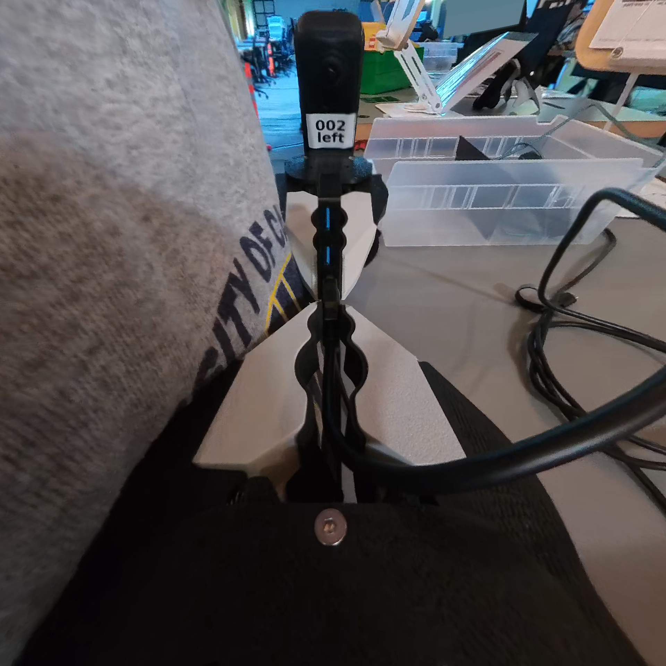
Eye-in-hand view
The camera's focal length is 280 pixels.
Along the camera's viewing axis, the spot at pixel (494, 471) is 46mm out.
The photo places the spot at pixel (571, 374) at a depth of 226mm.
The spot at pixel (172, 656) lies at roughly 37mm from the camera.
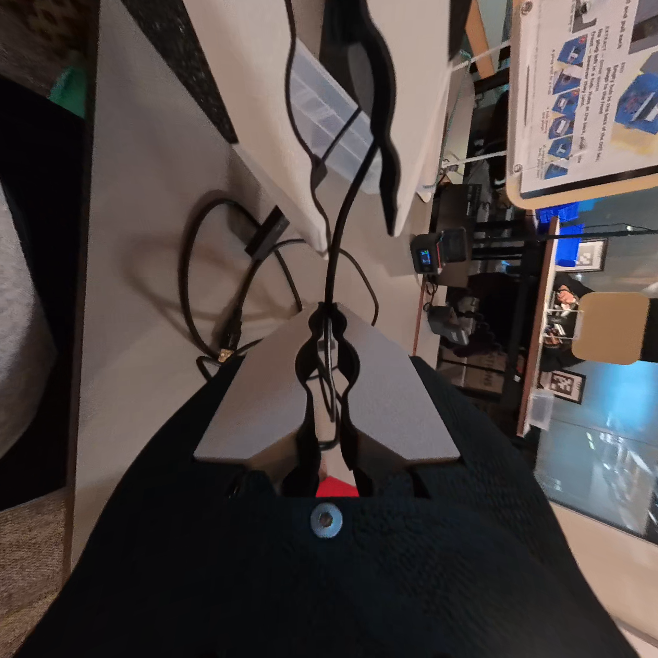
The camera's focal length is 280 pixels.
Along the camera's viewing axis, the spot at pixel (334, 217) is 377mm out.
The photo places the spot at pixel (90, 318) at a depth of 196mm.
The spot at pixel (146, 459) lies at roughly 65mm from the camera.
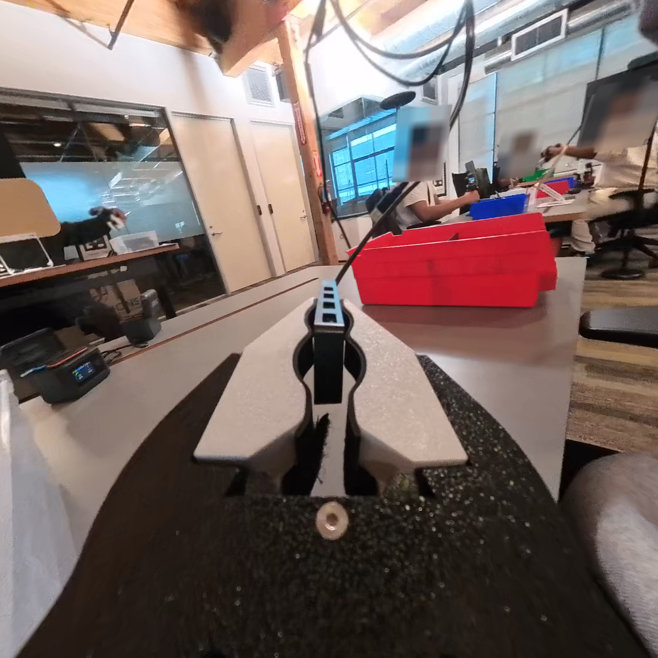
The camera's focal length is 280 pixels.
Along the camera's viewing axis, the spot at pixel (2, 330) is 1420mm out.
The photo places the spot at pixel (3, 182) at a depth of 1135mm.
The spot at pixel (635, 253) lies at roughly 2609mm from the camera.
